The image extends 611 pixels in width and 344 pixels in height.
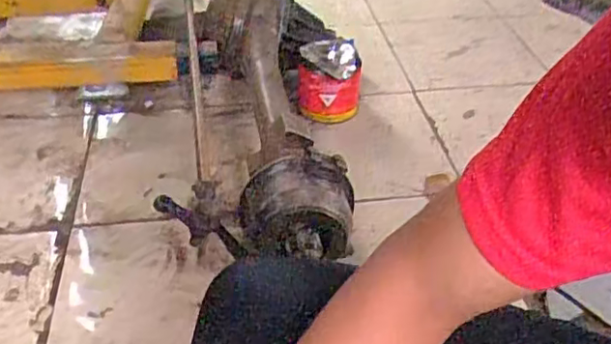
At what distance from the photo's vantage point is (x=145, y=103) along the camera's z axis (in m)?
1.56

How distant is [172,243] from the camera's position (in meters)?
1.18

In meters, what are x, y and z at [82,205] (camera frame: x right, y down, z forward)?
(-0.453, 0.068, 1.251)

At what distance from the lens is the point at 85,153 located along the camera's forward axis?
1.36m

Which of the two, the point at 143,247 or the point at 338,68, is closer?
the point at 143,247

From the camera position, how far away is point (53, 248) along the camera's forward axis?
116.5 cm

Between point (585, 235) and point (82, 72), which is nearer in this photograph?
point (585, 235)

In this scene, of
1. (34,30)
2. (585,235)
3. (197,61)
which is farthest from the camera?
(34,30)

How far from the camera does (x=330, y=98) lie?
4.619 feet

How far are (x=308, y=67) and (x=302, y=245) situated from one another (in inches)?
20.56

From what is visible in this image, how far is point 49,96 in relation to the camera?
1.44 meters

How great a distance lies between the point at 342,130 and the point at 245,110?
24.1 centimetres

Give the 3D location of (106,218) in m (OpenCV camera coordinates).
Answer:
(-0.399, 0.094, 1.235)

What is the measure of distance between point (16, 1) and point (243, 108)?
653mm

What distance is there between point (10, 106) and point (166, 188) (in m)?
0.48

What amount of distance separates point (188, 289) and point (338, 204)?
0.34 m

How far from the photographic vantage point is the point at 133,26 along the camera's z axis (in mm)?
1645

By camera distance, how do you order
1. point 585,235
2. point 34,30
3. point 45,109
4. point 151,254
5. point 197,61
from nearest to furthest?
point 585,235 < point 151,254 < point 197,61 < point 45,109 < point 34,30

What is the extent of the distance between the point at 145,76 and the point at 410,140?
0.67 metres

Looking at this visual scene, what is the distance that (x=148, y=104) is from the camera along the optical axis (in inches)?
61.53

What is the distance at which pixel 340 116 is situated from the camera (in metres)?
1.45

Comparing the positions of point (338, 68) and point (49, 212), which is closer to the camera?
point (49, 212)

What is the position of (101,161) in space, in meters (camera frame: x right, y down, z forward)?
(-0.476, -0.024, 1.437)
